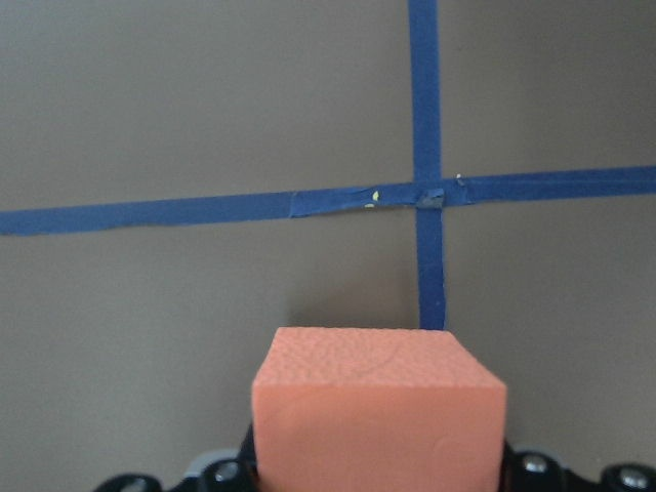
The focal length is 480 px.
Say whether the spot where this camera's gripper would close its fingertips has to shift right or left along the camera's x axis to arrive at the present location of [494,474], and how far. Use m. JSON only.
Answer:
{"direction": "right", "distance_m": 0.025}

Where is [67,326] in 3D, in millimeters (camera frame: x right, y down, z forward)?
(-100, 31, 181)

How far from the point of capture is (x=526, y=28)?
169 mm

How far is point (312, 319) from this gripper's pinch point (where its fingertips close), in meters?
0.039

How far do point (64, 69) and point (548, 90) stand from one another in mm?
177

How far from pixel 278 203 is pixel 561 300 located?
4.28 inches

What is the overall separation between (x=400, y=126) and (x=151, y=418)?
144mm

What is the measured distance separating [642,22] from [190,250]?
181 millimetres

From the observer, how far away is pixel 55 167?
0.579 ft

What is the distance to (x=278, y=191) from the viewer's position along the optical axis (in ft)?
0.575

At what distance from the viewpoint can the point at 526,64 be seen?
0.557ft

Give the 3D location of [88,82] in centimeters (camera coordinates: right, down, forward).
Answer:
(-9.0, -6.1, 17.7)

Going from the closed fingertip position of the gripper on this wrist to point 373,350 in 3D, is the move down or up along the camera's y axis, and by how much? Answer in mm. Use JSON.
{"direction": "up", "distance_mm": 28}

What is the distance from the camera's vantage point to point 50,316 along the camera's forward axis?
180 mm

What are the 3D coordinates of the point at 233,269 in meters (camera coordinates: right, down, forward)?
(-0.036, 0.008, 0.176)

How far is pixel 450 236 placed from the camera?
17.3cm

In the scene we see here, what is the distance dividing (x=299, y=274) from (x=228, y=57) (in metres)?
0.083

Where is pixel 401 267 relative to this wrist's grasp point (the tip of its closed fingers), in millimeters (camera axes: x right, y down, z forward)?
(14, -50, 14)

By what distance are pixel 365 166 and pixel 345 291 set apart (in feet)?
0.152

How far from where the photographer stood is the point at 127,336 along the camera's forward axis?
0.180 metres

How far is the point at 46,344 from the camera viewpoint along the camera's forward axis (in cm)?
18.2

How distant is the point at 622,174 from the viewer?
0.170 metres
